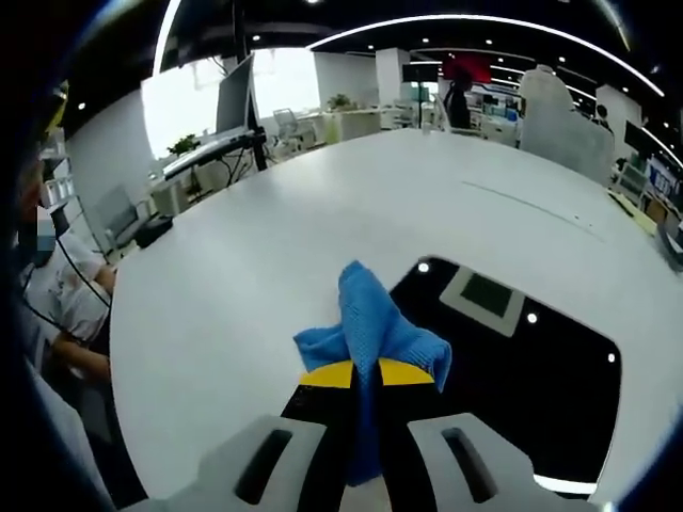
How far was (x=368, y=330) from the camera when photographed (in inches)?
4.58

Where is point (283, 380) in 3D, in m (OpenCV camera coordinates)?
(-0.048, 0.078, 0.128)

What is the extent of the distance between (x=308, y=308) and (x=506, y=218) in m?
0.273

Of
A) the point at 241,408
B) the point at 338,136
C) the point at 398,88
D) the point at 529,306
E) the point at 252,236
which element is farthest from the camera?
the point at 398,88

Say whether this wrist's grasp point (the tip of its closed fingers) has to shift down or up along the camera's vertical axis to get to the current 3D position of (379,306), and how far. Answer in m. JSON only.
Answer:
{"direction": "up", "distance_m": 0.029}

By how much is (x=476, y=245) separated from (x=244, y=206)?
36.1 cm

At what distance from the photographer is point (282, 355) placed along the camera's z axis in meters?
0.143

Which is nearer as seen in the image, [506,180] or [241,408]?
[241,408]

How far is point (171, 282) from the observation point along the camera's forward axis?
0.215m

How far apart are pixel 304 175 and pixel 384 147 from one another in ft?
0.914

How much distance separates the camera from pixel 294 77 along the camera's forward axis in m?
3.666

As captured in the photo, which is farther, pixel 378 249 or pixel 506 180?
pixel 506 180

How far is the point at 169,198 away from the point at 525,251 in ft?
6.616

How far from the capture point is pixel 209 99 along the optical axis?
2705 millimetres

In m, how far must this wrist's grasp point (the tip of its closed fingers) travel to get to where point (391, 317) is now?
0.024

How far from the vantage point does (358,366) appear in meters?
0.103

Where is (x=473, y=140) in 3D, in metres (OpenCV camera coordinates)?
(0.458, -0.476, 0.700)

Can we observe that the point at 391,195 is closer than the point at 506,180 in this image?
Yes

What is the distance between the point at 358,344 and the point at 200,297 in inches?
7.24

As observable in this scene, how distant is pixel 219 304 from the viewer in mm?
183

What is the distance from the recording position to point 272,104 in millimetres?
3716

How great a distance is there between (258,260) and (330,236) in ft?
0.277

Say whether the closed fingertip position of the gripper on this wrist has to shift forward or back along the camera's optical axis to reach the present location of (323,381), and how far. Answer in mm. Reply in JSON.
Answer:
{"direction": "back", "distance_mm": 42}

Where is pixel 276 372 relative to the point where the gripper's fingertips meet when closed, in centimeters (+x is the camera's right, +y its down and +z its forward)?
(-6.5, 2.0, 0.5)

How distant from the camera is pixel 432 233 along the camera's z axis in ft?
0.780

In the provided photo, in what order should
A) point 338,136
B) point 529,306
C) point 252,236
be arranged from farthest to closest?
1. point 338,136
2. point 252,236
3. point 529,306

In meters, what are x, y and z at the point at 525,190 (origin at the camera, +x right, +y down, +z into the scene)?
(0.328, -0.139, 0.329)
